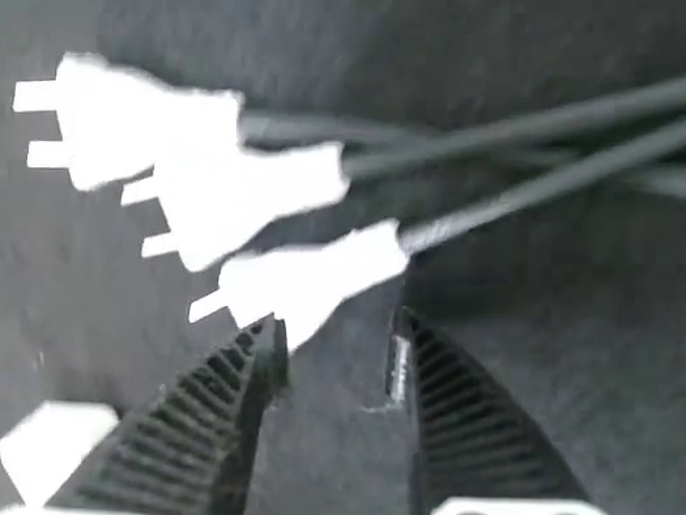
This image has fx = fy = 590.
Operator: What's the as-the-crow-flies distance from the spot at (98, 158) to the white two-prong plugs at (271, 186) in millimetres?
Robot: 48
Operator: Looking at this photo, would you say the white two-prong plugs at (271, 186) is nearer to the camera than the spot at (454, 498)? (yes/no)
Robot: no
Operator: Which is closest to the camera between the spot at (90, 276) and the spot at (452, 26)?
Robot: spot at (452, 26)
